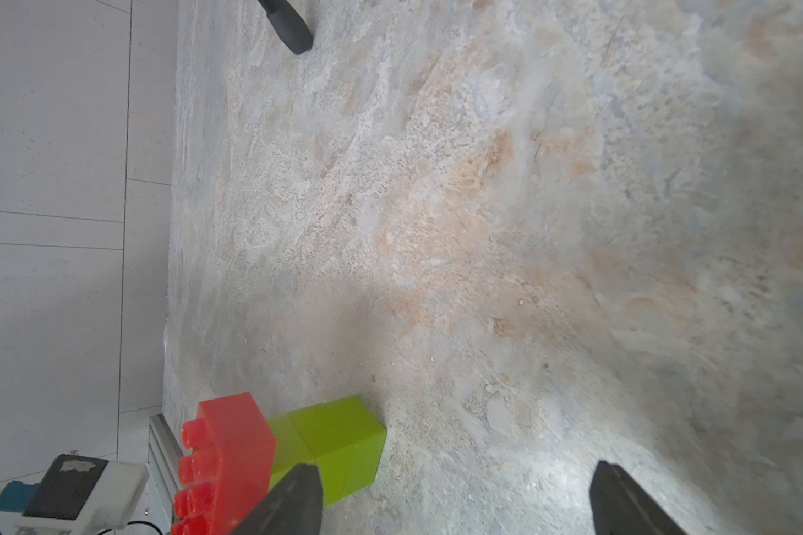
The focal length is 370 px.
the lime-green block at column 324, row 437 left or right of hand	Left
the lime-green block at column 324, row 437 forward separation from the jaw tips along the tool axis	2.4 inches
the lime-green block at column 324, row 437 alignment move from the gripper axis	Left by 2.5 inches and down by 2.3 inches
